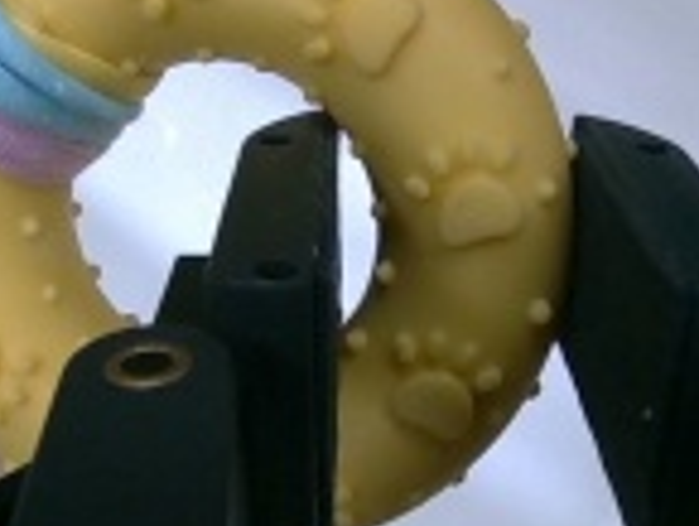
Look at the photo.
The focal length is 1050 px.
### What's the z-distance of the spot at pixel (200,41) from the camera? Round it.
Roughly 9 cm

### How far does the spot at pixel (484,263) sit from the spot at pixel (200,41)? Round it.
Roughly 3 cm

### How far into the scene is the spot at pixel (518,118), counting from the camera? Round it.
Roughly 9 cm

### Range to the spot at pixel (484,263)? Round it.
Roughly 9 cm

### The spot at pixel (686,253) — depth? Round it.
Roughly 8 cm

